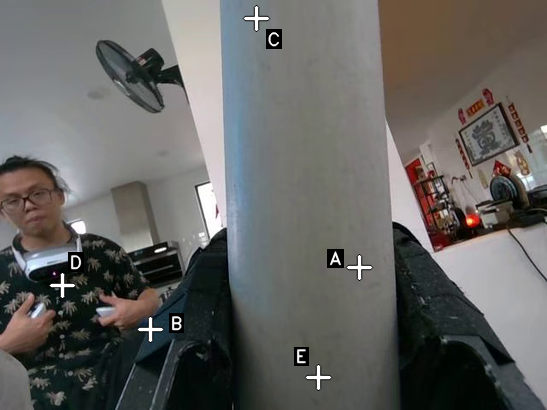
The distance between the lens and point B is 6 cm.
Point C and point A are 5 cm apart.
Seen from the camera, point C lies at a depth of 6 cm.
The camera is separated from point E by 6 cm.
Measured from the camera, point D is 102 cm away.
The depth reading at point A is 6 cm.
